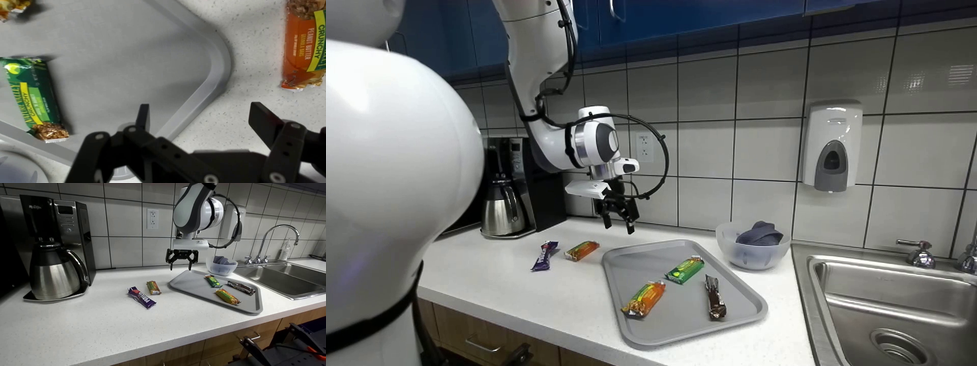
Estimate depth: the orange peanut butter granola bar near (303, 51).

20.1 centimetres

Please report the distance between the lens and the gray tray near (114, 63).

23.3 centimetres

Estimate the real-world distance between the orange peanut butter granola bar near (303, 51) and pixel (99, 29).

22.6 centimetres

Pixel (227, 30) from the green granola bar near (33, 99), distance?

25.3 centimetres

Is the gap between the camera and the green granola bar near (33, 99) smaller than 35 centimetres? Write 1 for yes and 0 for no.

1

Straight-line distance, the gray tray near (114, 63) to pixel (70, 135)?

15.2 centimetres

What's the 3D distance pixel (13, 59) to pixel (291, 63)?

32.0 centimetres

